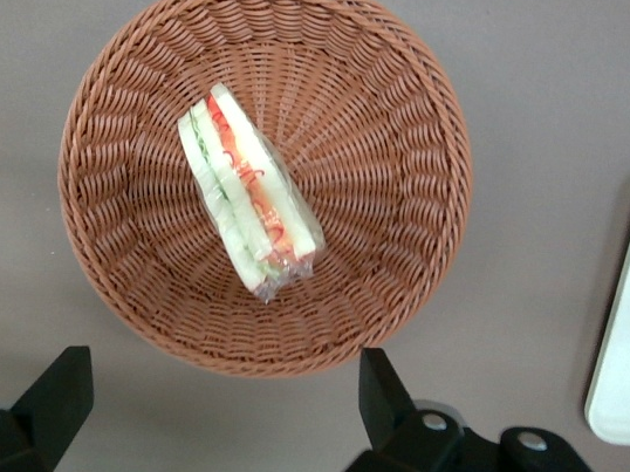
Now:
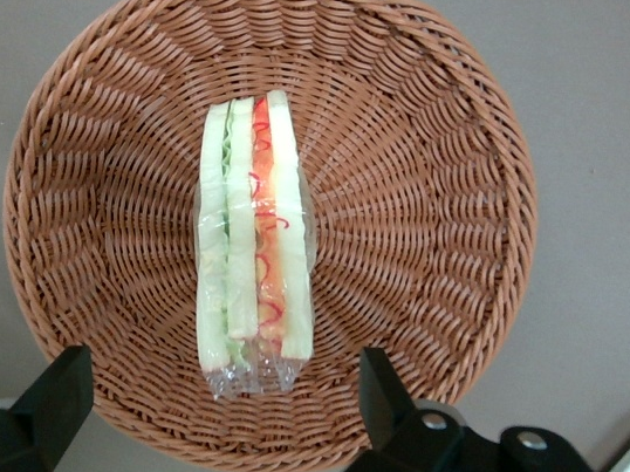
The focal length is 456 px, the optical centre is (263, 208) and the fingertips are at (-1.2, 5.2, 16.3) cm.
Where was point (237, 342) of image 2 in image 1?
[263, 262]
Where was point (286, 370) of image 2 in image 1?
[304, 268]
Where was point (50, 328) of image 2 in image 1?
[128, 306]
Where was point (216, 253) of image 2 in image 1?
[224, 214]
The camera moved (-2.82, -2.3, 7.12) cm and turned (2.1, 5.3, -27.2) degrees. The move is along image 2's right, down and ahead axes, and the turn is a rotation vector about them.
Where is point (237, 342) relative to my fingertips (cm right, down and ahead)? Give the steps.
Match in image 1: (263, 262)
Lens distortion: small
Corrected for the turn = (263, 262) rotated by (-2.1, -5.3, 27.2) degrees = (193, 263)
Disparity in y = 263 − 342 = -79 px
Pixels from centre = 263 − 208 = 55 px
Depth = (focal length × move down − pixels from centre × move ahead) / disparity = (456 × (-2.3) − 55 × 7.12) / (-79) = (-1048.8 − 391.6) / (-79) = -1440.4 / (-79) = 18.2 cm
Right of the camera = (x − centre x) × depth / focal length = (237 − 263) × 18.2 / 456 = -1.0 cm
Down from the camera = (y − centre y) × depth / focal length = (342 − 208) × 18.2 / 456 = 5.3 cm
From the fingertips = (right, down, depth) − fingertips = (-1.0, 5.3, 18.2) − (-1.2, 5.2, 16.3) = (0.2, 0.1, 1.9) cm
Between the fingers? no
